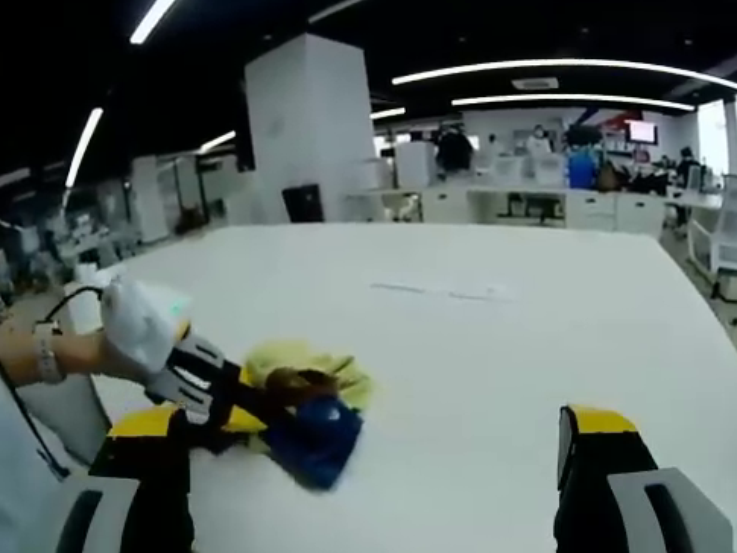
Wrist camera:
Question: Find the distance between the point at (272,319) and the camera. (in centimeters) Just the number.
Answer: 60.6

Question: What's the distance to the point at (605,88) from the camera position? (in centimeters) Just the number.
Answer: 439.1

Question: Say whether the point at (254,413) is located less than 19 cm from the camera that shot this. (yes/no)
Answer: no

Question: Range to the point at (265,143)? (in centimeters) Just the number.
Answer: 329.8

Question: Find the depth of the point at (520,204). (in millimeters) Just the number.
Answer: 4325

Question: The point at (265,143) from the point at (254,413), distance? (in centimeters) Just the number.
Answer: 358.5

